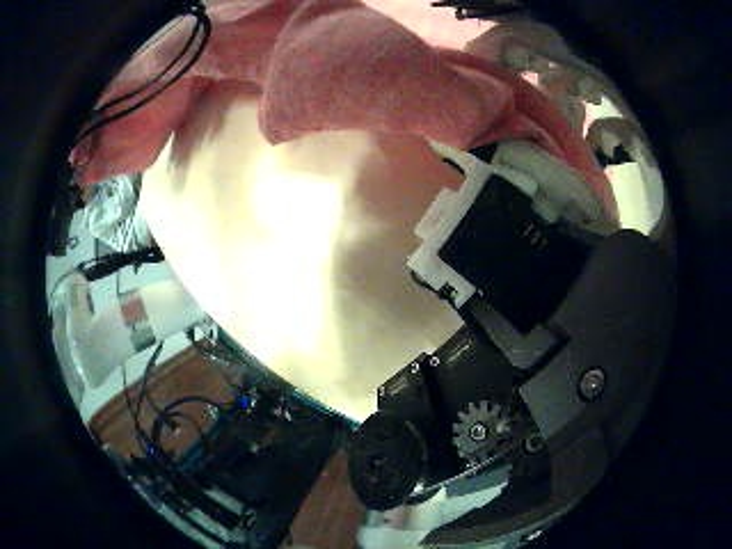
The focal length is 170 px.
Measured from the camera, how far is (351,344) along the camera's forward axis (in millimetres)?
126

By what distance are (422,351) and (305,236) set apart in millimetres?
115

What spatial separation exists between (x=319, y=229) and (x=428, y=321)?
0.310ft

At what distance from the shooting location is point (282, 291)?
132 mm

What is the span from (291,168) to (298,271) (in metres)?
0.075

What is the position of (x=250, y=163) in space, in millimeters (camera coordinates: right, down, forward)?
(-91, -89, 113)

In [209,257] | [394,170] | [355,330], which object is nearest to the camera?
[394,170]

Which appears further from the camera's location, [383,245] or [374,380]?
[374,380]

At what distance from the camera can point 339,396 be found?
0.479 ft

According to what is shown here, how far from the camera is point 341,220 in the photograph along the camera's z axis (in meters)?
0.106

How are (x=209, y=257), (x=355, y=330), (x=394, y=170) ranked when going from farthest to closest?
(x=209, y=257) → (x=355, y=330) → (x=394, y=170)

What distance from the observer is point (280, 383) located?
0.773ft

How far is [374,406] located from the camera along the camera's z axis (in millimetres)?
138

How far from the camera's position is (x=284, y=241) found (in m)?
0.120

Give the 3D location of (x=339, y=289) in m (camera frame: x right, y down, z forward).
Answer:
(-0.014, 0.013, 0.117)

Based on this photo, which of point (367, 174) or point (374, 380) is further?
point (374, 380)

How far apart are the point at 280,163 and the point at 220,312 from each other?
0.586ft

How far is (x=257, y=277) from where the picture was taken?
0.446ft

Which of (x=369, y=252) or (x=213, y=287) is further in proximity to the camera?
(x=213, y=287)

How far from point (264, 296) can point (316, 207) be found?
0.298 ft

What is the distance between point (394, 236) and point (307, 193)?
65 millimetres

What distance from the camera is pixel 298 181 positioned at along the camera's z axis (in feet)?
0.351

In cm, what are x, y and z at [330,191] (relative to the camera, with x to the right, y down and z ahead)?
(-1.9, -5.0, 10.3)
